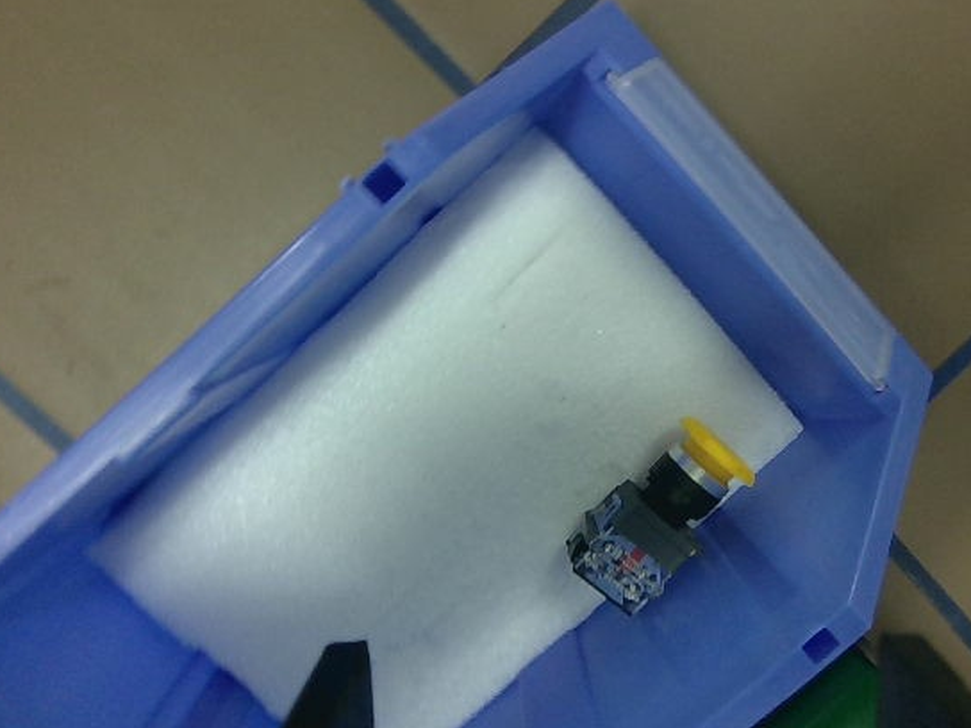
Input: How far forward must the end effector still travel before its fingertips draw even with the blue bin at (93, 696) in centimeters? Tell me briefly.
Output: 12.2 centimeters in the pointing direction.
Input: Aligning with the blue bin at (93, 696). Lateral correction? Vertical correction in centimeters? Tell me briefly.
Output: Slide 17.4 centimeters to the left and 7.4 centimeters down.
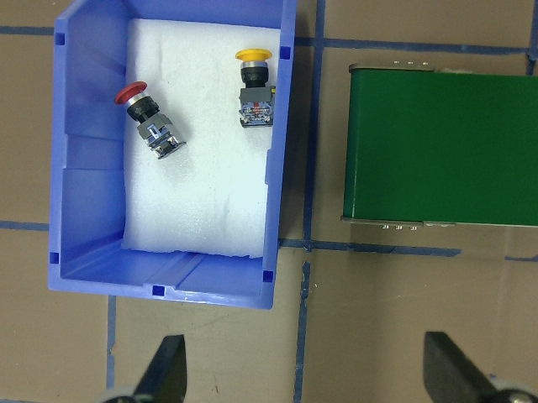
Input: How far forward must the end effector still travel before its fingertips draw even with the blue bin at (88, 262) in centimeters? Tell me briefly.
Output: 22.1 centimeters in the pointing direction.
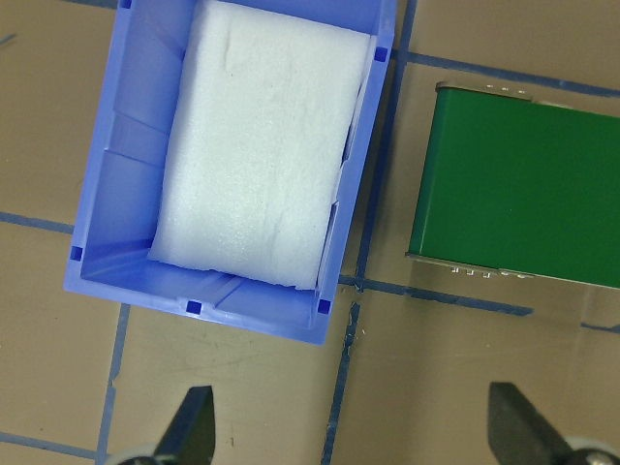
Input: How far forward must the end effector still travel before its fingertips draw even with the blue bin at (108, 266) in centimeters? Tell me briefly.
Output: 21.3 centimeters in the pointing direction.
